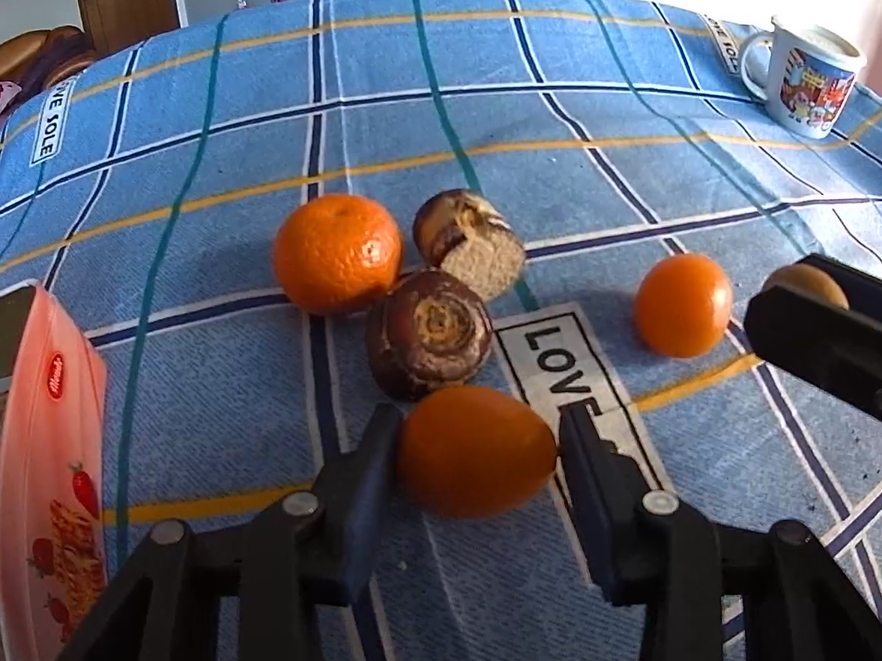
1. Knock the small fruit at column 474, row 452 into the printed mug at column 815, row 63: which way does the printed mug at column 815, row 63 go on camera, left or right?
right
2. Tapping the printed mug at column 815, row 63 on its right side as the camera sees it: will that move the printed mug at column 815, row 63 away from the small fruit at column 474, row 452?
no
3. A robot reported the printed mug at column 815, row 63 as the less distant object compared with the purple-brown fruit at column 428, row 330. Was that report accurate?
no
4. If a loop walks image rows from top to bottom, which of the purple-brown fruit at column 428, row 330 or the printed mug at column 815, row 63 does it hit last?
the purple-brown fruit
